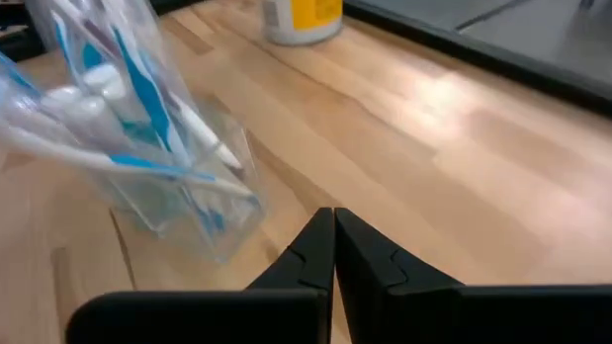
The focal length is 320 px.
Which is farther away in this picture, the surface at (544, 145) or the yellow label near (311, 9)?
yellow label near (311, 9)
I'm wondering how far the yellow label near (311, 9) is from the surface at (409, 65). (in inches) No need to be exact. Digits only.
5
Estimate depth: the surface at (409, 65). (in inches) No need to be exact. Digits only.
14
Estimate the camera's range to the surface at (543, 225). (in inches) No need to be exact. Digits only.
8
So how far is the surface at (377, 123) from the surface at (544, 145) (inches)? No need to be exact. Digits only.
5
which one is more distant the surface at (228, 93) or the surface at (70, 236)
surface at (228, 93)
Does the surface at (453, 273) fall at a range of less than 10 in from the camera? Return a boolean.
true
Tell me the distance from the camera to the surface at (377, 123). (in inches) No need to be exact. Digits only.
11
